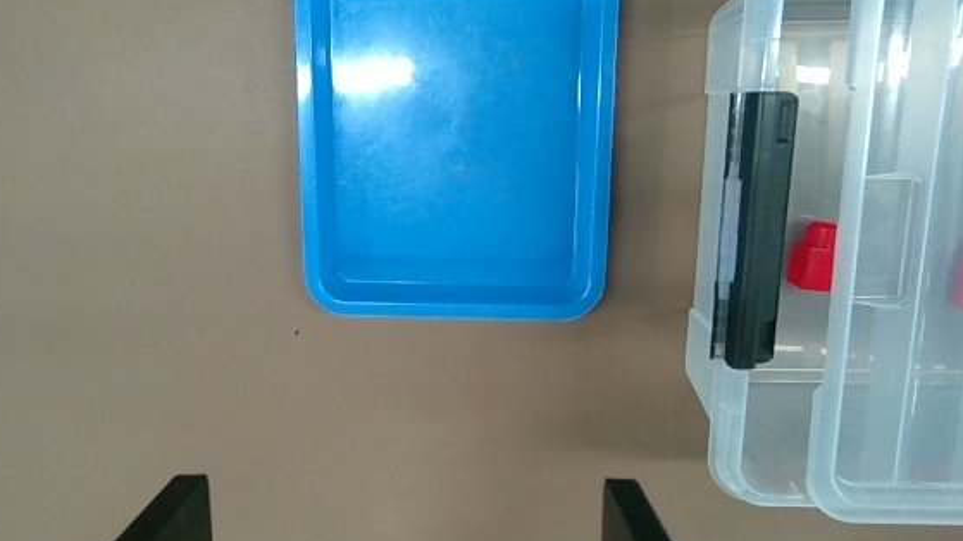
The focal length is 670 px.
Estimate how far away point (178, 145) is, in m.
0.604
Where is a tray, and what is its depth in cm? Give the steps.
Position in the image: (455, 119)
Endpoints: (298, 116), (614, 116)
Apparent size = 614 - 298 = 316 px
Real size ≈ 26.7 cm
Depth = focal length · real size / apparent size = 670 · 26.7 / 316 = 56.6 cm
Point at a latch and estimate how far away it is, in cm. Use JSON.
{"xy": [758, 226], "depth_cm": 41.9}
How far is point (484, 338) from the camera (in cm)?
62.7
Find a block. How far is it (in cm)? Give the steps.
Position in the image: (813, 255)
Endpoints: (808, 290), (814, 221)
Apparent size = √((814 - 808)² + (290 - 221)²) = 69 px
Real size ≈ 5.9 cm
Depth = focal length · real size / apparent size = 670 · 5.9 / 69 = 57.3 cm
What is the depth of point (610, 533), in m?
0.140
